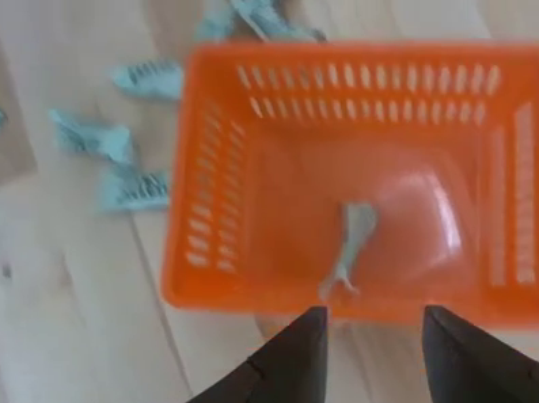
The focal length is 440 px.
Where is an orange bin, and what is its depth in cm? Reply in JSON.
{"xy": [406, 126], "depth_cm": 22.9}
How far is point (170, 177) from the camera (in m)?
0.233
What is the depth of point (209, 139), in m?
0.200
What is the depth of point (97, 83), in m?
0.254
